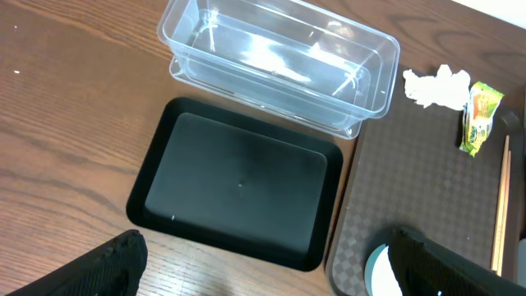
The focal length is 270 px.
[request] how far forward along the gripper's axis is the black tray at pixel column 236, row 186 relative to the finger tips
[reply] Around 10.3 in to go.
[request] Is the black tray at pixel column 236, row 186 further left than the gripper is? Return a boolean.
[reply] true
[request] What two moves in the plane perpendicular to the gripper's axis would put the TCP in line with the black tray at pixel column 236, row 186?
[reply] Move 1.7 in to the left and 6.1 in down.
